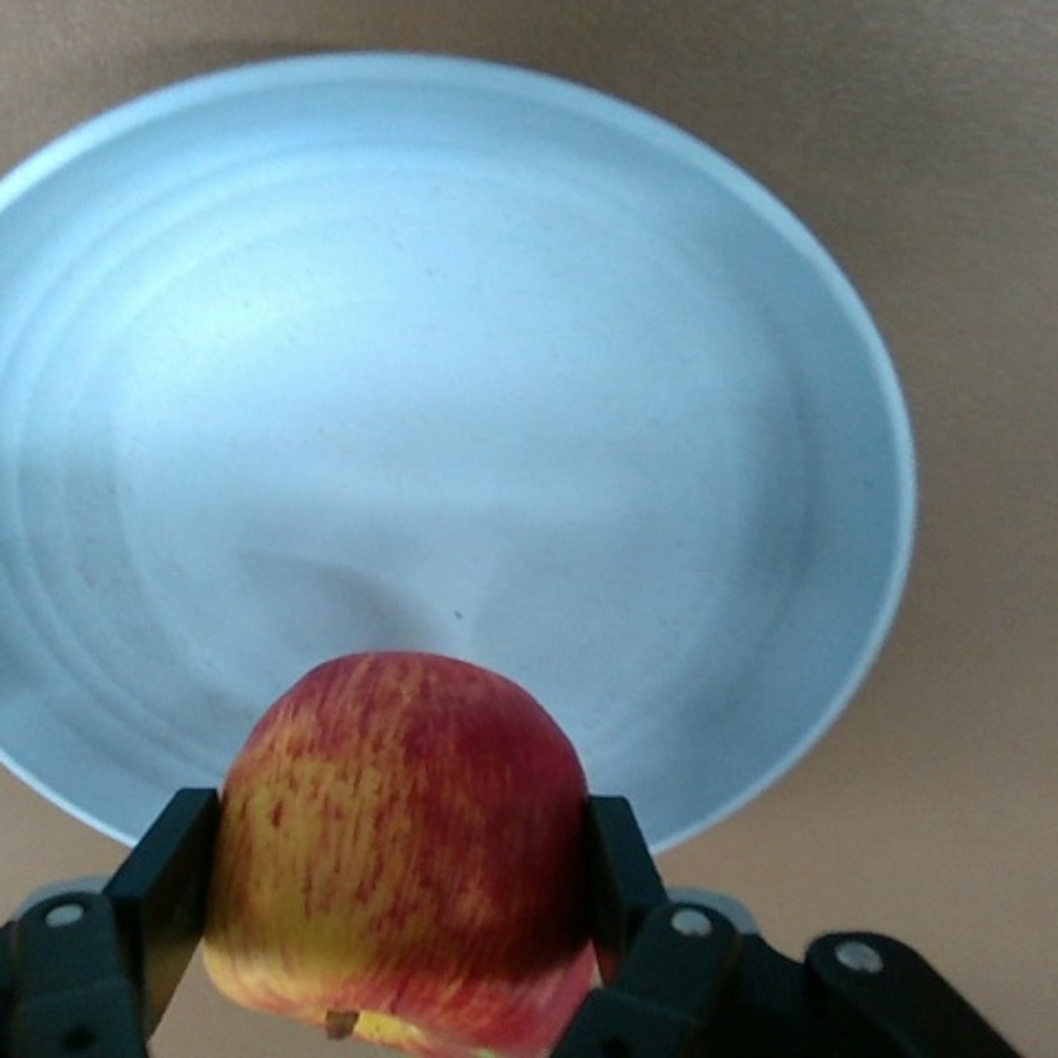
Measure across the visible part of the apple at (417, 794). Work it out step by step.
True size ≈ 5.6 cm
Edges: (392, 1017), (434, 655)
Size in pixels = √((434 - 392)² + (1017 - 655)²) = 364 px
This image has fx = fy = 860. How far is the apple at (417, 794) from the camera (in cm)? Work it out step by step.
Distance from the camera = focal length · true size / size in pixels = 860 · 5.6 / 364 = 13.2 cm
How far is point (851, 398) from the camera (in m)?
0.15
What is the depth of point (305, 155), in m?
0.14
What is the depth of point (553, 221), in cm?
14.6
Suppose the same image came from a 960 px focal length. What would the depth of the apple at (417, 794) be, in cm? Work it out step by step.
Distance from the camera = focal length · true size / size in pixels = 960 · 5.6 / 364 = 14.8 cm
